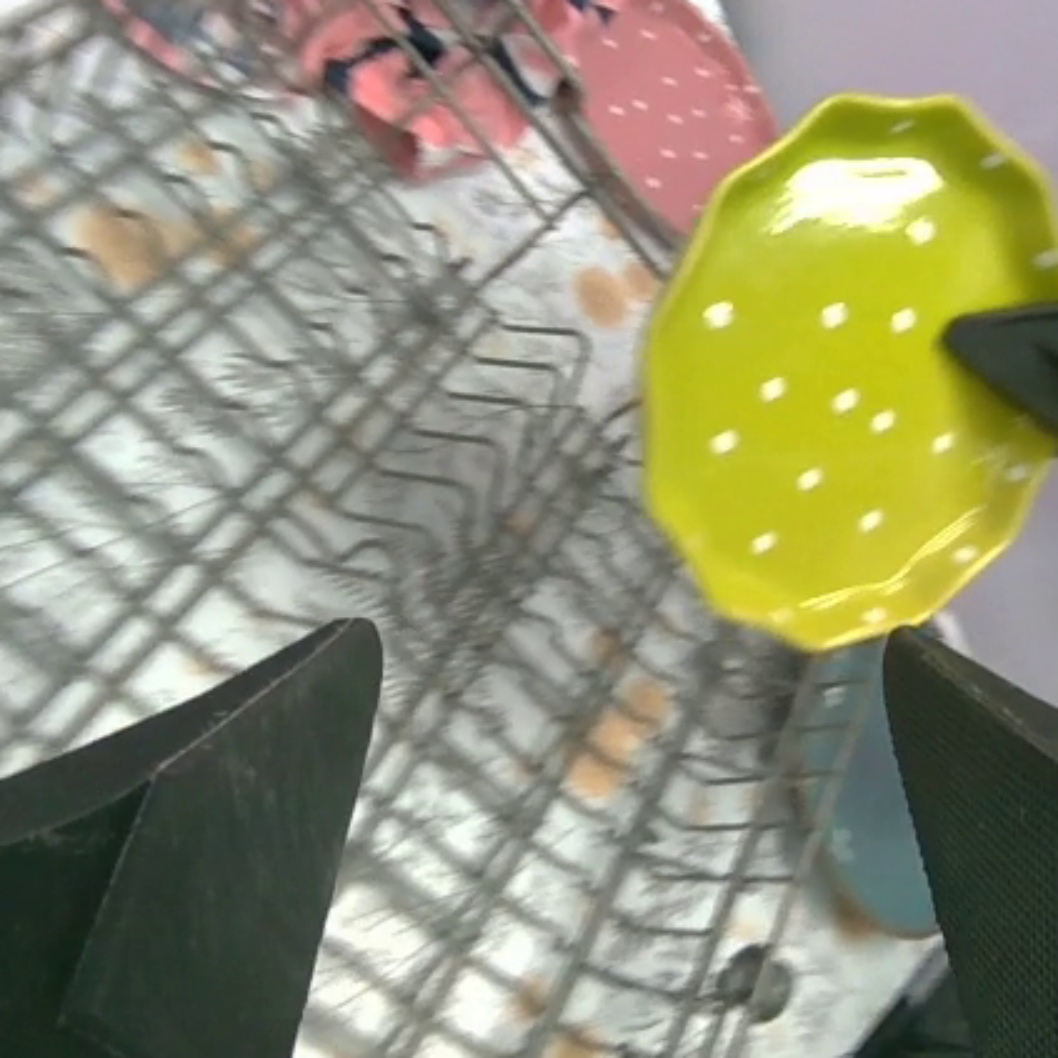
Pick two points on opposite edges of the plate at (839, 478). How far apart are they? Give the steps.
Actual size ≈ 19.0 cm
Edge pixels: (743, 620), (979, 115)
Size in the image = √((979 − 743)² + (620 − 115)²) = 557 px
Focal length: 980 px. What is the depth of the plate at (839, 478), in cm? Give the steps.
Distance from the camera = focal length × actual size ÷ size in the image = 980 × 19.0 ÷ 557 = 33.4 cm
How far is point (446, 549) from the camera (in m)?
0.47
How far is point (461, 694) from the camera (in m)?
0.46
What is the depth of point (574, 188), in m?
0.59
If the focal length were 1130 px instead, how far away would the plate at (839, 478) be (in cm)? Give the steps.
Distance from the camera = focal length × actual size ÷ size in the image = 1130 × 19.0 ÷ 557 = 38.5 cm
